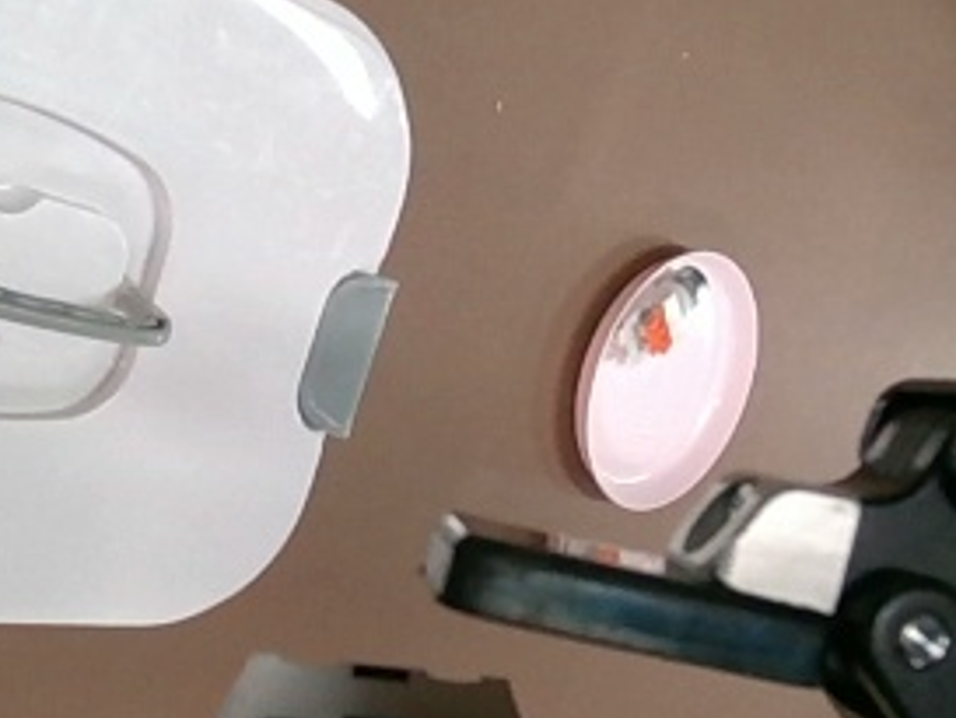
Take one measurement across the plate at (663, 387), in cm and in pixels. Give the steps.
Real span ≈ 18.3 cm
Edges: (616, 503), (716, 253)
Span in pixels = √((716 − 616)² + (503 − 253)²) = 269 px
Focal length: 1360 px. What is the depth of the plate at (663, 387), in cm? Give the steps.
Depth = focal length × real span / span in pixels = 1360 × 18.3 / 269 = 92.5 cm
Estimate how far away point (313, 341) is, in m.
0.510
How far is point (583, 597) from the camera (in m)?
0.151
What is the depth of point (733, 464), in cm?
104.8
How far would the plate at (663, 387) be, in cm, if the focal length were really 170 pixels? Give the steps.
Depth = focal length × real span / span in pixels = 170 × 18.3 / 269 = 11.6 cm
